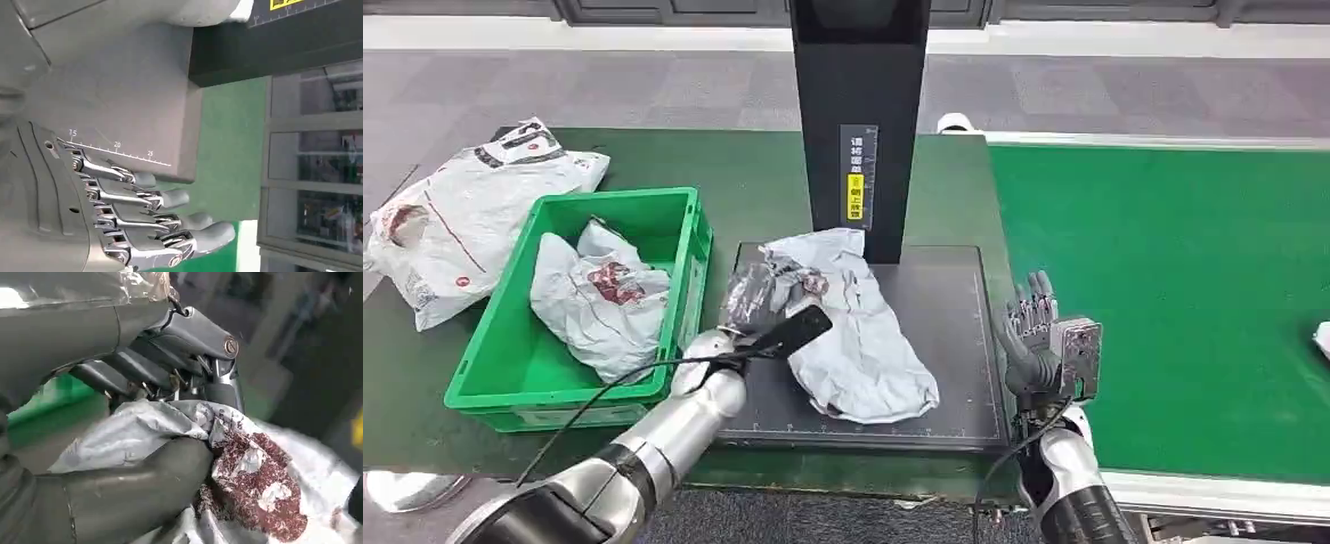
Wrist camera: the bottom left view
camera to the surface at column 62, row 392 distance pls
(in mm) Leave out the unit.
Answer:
382
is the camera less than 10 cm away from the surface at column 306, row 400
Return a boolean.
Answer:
false
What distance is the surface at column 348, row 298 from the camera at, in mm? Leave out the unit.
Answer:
193
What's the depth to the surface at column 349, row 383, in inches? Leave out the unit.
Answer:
8.0
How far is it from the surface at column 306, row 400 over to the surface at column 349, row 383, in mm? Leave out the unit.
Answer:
34
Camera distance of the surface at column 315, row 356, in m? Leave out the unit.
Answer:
0.211
